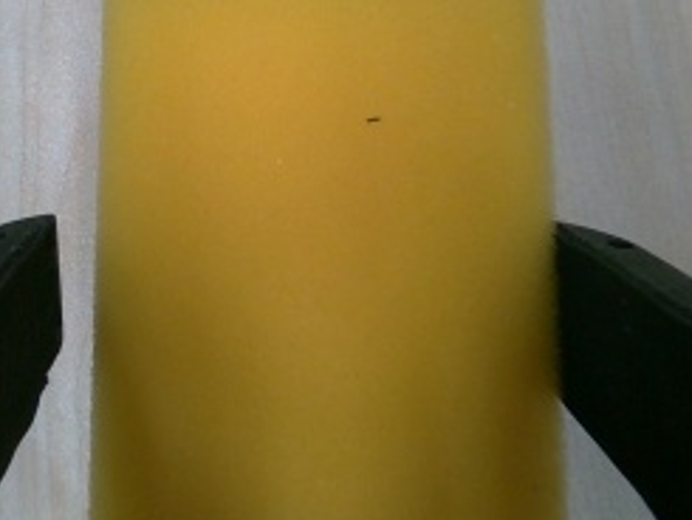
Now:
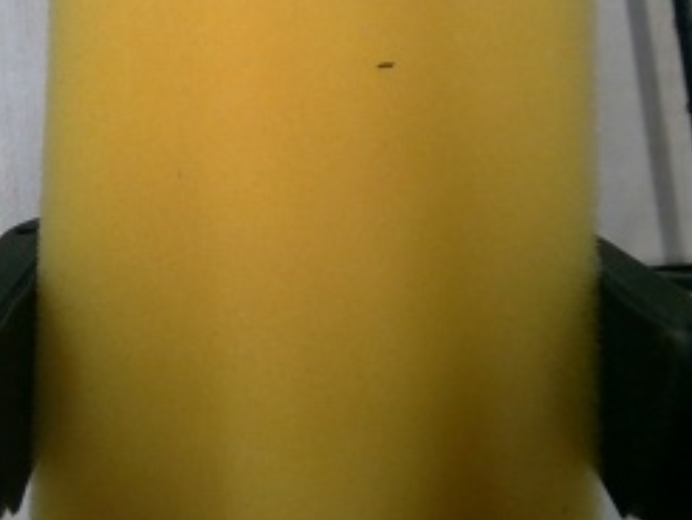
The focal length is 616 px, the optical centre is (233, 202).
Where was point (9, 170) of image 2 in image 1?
hidden
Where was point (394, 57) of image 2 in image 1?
moved
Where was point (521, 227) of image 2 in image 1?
moved
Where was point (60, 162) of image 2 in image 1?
moved
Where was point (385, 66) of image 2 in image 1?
moved
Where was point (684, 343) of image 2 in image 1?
on the gripper
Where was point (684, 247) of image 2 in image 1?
out of view
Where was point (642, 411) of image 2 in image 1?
on the gripper
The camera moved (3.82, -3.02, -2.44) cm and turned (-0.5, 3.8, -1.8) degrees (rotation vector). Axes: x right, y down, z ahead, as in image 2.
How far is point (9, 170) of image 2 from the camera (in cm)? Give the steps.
Match in image 1: hidden, so can't triangulate
Depth ≈ 15.6 cm
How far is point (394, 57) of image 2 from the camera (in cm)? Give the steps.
Match in image 1: it moved, so can't triangulate
Depth ≈ 6.3 cm
